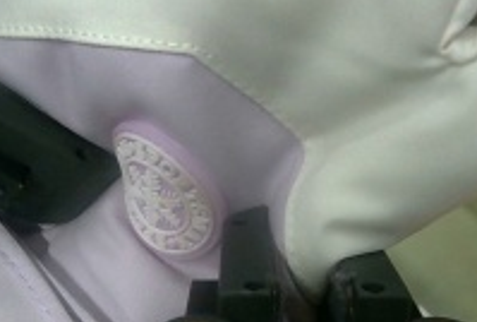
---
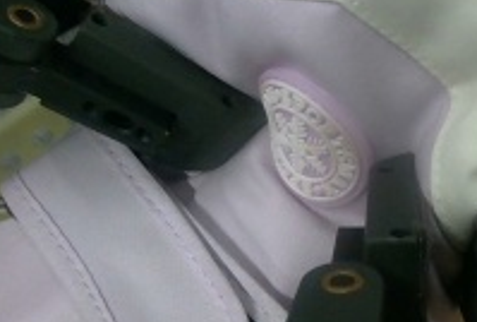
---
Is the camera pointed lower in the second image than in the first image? yes
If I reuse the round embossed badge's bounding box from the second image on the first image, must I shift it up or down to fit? down
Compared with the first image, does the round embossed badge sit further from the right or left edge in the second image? left
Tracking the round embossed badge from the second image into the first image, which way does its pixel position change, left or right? left
